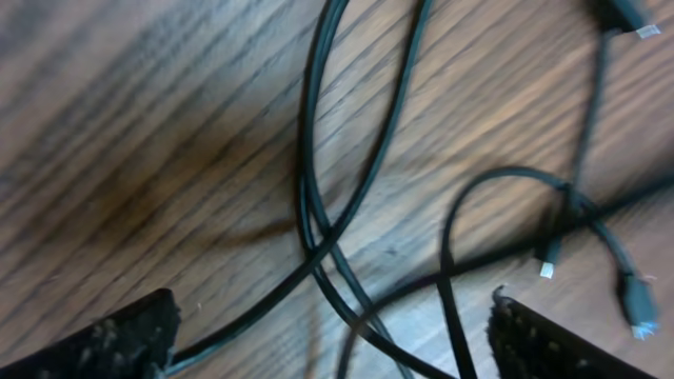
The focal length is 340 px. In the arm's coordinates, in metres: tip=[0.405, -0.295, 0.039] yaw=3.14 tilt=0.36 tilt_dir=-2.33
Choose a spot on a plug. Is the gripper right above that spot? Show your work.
Plug: at (635, 295)
Spot straight below the gripper: (309, 256)
Offset right in the image ≈ 0.185 m
Offset up in the image ≈ -0.043 m
Image right, in the arm's axes = (cos(yaw), sin(yaw)) = (cos(3.14), sin(3.14)) = (-1.000, 0.002)
Image up, in the arm's axes = (-sin(yaw), cos(yaw)) = (-0.002, -1.000)
Move = offset right × image right + offset up × image up = 0.185 × (-1.000, 0.002) + (-0.043) × (-0.002, -1.000) = (-0.185, 0.043) m
New position = tip + move = (0.405, -0.295) + (-0.185, 0.043) = (0.220, -0.252) m
Distance to move = √((-0.185)² + 0.043²) = 0.190 m
Lined up (within 0.02 m)? 0.190 ≥ 0.02, so no
